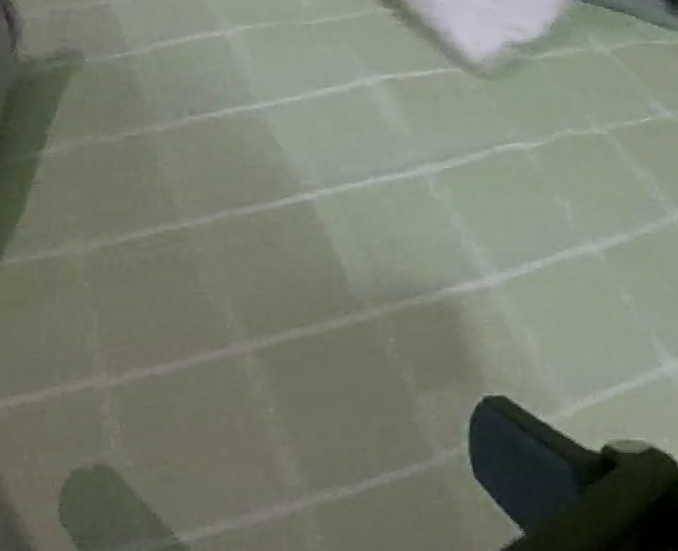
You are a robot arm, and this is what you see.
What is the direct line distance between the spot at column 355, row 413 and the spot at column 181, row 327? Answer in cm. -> 5.3 cm
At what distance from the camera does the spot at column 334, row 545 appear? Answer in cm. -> 16.7 cm
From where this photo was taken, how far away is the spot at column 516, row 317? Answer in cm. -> 21.3 cm
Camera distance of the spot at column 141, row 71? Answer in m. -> 0.269 m
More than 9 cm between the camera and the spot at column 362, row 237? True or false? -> True
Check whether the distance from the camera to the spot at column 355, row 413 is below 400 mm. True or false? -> True
